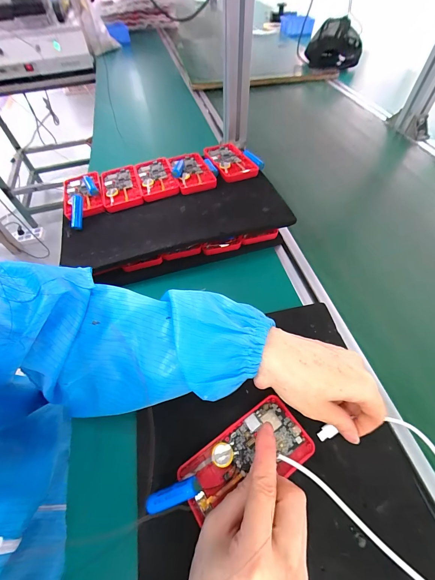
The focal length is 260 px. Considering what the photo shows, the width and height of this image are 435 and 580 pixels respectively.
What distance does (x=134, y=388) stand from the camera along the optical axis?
0.250 m

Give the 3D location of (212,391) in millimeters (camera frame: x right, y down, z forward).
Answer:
(-4, 88, 226)

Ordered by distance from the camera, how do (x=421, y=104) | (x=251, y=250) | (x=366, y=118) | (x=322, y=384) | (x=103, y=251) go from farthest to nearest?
(x=366, y=118) → (x=421, y=104) → (x=251, y=250) → (x=103, y=251) → (x=322, y=384)

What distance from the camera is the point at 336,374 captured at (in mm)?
212

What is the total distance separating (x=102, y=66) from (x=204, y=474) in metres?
1.450

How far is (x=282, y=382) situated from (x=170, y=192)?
338 mm

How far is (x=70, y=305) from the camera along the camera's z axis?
238 millimetres

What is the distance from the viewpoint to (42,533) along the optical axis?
0.298m

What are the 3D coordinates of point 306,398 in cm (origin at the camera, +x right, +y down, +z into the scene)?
(7.4, 9.0, 21.5)

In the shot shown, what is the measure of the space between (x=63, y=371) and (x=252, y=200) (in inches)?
13.46

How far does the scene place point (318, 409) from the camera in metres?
0.222

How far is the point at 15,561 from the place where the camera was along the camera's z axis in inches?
10.78

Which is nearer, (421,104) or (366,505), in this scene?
(366,505)

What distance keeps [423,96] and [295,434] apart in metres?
0.800

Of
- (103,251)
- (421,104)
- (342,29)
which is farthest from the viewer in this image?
(342,29)

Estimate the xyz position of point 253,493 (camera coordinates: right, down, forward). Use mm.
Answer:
(25, 141, 180)

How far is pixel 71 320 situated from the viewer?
241mm

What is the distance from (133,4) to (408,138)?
109.6 cm

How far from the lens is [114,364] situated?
24.7cm

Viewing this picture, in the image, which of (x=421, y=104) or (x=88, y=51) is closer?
(x=421, y=104)

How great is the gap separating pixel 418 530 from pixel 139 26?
1630mm

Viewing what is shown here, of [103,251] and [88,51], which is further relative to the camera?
[88,51]

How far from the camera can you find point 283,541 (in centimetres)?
16.5
